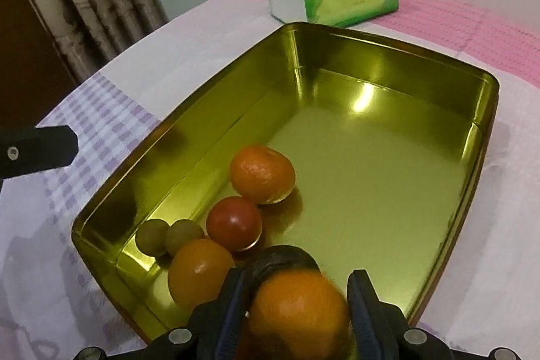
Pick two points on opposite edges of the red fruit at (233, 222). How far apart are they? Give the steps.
Physical span ≈ 3.0 cm
Endpoints: (212, 208), (258, 239)
Span in the image = √((258 - 212)² + (239 - 208)²) = 55 px
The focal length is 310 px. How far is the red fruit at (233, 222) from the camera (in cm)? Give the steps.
Distance from the camera = focal length × physical span / span in the image = 310 × 3.0 / 55 = 16.9 cm
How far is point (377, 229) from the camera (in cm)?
17.2
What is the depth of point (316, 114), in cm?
23.0
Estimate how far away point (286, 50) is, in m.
0.245
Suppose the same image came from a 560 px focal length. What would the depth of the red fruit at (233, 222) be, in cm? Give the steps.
Distance from the camera = focal length × physical span / span in the image = 560 × 3.0 / 55 = 30.5 cm
